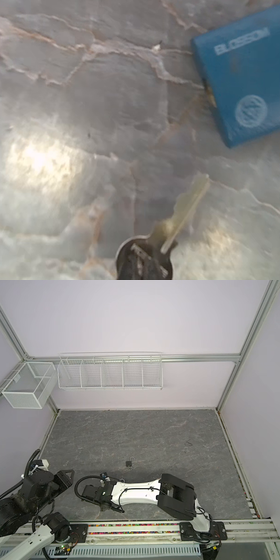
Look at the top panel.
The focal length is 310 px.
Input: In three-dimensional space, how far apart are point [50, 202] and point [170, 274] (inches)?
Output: 2.1 inches
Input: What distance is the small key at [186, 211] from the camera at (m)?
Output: 0.121 meters
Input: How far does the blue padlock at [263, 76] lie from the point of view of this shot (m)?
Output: 0.096 meters
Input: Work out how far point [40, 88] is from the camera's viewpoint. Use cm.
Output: 11.2 centimeters
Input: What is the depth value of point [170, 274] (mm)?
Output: 124 millimeters
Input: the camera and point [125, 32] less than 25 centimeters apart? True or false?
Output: True
